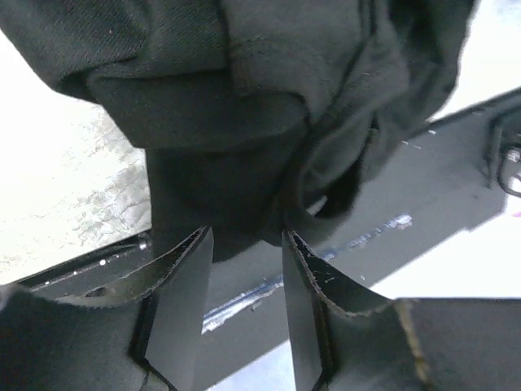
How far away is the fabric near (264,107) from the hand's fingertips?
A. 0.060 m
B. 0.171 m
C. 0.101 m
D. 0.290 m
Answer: A. 0.060 m
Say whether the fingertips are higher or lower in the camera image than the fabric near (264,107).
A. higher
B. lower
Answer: B. lower
